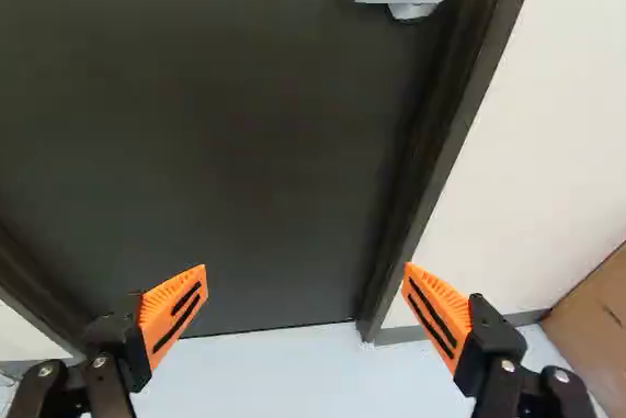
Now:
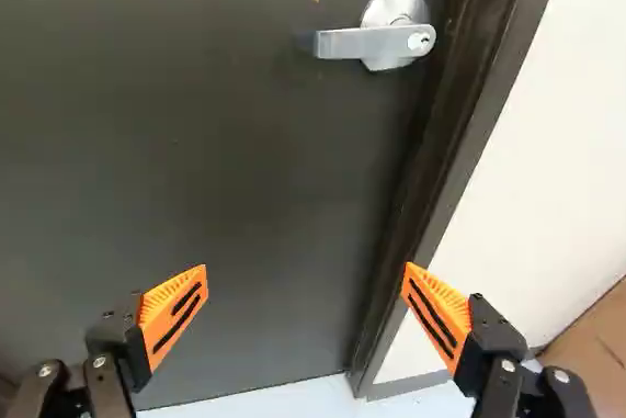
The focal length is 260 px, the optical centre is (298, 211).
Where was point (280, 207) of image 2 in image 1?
[312, 144]
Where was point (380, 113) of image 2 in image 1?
[402, 60]
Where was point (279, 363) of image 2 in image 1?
[298, 303]
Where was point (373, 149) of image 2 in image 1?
[394, 94]
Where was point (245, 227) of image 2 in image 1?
[282, 160]
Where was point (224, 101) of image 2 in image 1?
[276, 42]
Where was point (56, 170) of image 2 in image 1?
[143, 95]
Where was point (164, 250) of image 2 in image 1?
[216, 176]
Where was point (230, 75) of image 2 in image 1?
[283, 20]
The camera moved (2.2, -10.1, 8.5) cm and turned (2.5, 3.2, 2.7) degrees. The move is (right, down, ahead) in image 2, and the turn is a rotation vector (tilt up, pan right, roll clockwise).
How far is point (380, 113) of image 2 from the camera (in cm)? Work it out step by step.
In image 1: (402, 60)
Lens distortion: small
With the camera's turn undone = (402, 60) rotated by (-2.5, -3.2, -2.7) degrees = (377, 73)
Parallax in y = 73 - 113 = -40 px
Pixels from centre = 73 - 211 = -138 px
Depth = (focal length × move down - pixels from centre × move ahead) / parallax = (260 × (-10.1) - (-138) × 8.5) / (-40) = (-2626 - (-1173)) / (-40) = -1453 / (-40) = 36.3 cm
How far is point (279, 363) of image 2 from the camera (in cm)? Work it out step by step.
In image 1: (298, 303)
Lens distortion: small
With the camera's turn undone = (298, 303) rotated by (-2.5, -3.2, -2.7) degrees = (288, 316)
Parallax in y = 316 - 363 = -47 px
Pixels from centre = 316 - 211 = 105 px
Depth = (focal length × move down - pixels from centre × move ahead) / parallax = (260 × (-10.1) - 105 × 8.5) / (-47) = (-2626 - 892.5) / (-47) = -3518.5 / (-47) = 74.9 cm
